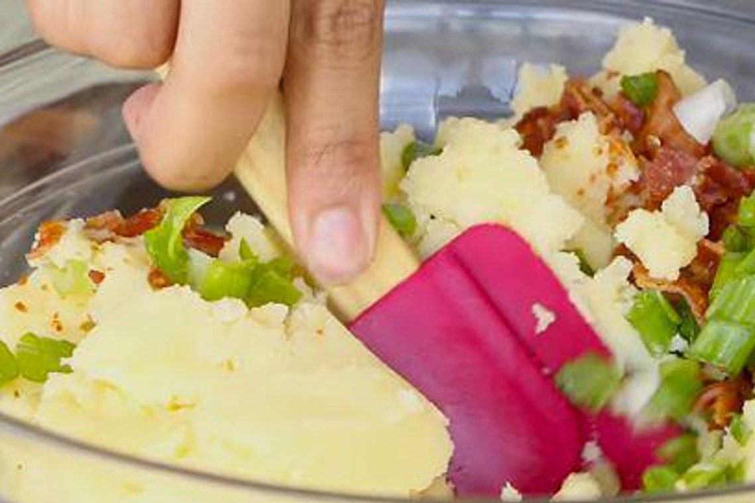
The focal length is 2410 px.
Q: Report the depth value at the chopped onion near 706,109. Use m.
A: Approximately 0.623 m.
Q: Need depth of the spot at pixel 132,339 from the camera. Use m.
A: The depth is 0.516 m.
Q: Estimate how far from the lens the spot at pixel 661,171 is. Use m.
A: I'd say 0.604 m.
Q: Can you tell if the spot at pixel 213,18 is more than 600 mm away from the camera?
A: no
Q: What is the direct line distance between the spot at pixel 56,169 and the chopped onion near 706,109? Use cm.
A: The distance is about 17.9 cm.
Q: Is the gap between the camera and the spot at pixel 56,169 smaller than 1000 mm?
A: yes
